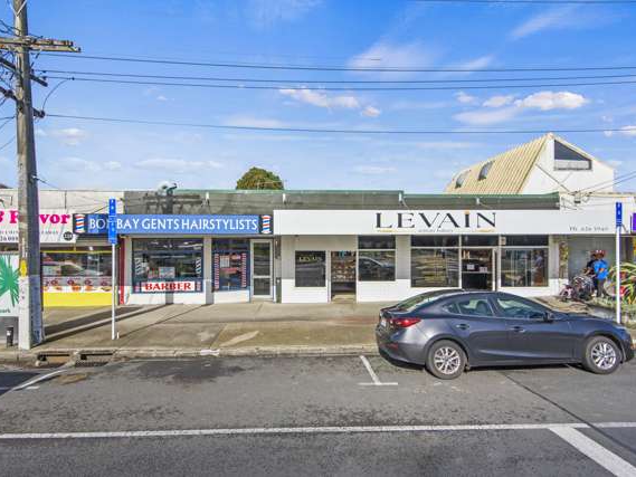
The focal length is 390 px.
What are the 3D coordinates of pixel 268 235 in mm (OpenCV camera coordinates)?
(-1783, -118, 14155)

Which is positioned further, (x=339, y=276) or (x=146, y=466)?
(x=339, y=276)

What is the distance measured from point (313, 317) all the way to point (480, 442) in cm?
756

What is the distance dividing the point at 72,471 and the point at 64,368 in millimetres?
4684

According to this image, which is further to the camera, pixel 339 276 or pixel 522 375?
pixel 339 276

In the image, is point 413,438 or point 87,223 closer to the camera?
point 413,438

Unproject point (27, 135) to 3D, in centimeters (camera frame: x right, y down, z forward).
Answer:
(-682, -241, 907)

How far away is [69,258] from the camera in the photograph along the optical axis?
14146 mm

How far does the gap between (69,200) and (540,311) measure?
594 inches

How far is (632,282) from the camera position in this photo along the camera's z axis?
40.1ft

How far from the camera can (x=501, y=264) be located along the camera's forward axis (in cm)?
1524

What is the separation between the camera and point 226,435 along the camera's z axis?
4739 millimetres

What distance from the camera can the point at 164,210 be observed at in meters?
14.2

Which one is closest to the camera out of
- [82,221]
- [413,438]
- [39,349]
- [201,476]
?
[201,476]

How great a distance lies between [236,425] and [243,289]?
10018mm

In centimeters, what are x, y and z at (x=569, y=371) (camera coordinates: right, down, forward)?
(450, 239, 718)

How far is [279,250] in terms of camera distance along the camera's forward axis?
14649 mm

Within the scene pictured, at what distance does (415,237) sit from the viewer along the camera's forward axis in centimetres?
1496

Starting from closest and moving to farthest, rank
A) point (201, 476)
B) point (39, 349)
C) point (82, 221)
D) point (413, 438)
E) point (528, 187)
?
1. point (201, 476)
2. point (413, 438)
3. point (39, 349)
4. point (82, 221)
5. point (528, 187)

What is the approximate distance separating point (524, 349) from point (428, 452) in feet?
11.5

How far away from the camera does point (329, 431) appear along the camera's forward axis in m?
4.86

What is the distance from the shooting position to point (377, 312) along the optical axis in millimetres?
12707

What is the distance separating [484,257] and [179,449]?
13.7 meters
